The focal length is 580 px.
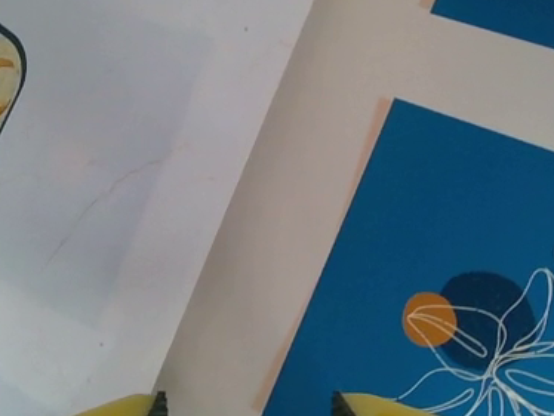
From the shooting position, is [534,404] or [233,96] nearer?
[233,96]

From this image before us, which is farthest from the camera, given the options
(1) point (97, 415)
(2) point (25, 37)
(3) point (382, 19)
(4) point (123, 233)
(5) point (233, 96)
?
(3) point (382, 19)

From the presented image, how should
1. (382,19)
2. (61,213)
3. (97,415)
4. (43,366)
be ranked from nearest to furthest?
(97,415) → (61,213) → (43,366) → (382,19)

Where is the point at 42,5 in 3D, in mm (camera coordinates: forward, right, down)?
(285, -118, -102)

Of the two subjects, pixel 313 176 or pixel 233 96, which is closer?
pixel 233 96

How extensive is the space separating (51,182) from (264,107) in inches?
14.18

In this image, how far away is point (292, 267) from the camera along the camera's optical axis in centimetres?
71.3

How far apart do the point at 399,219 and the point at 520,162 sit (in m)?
0.15

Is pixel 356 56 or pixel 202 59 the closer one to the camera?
pixel 202 59

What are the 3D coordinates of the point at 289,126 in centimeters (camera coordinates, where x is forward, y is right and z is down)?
(73.2, 1.5, -10.2)

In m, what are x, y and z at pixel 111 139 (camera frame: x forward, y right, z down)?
(0.394, -0.114, -0.047)

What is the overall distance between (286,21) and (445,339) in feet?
1.30

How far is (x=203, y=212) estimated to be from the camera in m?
0.61

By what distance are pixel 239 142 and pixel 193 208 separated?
3.90 inches

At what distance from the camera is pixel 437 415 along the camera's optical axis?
665 mm

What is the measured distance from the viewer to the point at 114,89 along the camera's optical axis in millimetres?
372

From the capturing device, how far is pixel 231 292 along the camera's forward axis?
2.374ft

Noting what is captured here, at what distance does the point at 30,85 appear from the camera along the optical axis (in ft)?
0.98

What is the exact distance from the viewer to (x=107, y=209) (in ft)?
1.39

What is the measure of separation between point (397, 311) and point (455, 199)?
0.479 ft

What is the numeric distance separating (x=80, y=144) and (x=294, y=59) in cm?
41.6

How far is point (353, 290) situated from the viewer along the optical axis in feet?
2.29

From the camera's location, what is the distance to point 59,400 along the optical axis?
1.540 ft
